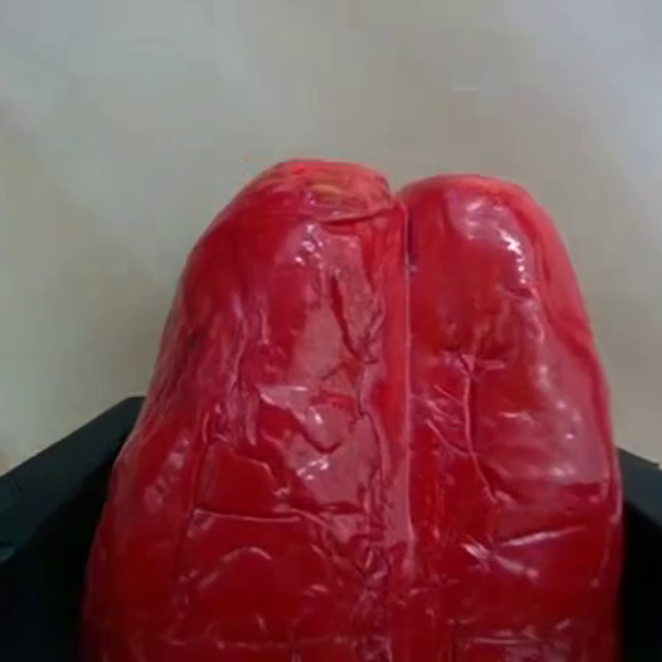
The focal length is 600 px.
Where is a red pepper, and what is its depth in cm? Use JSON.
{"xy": [361, 513], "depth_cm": 6.4}
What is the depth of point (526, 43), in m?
0.106
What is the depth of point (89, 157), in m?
0.118
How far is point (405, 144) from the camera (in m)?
0.110
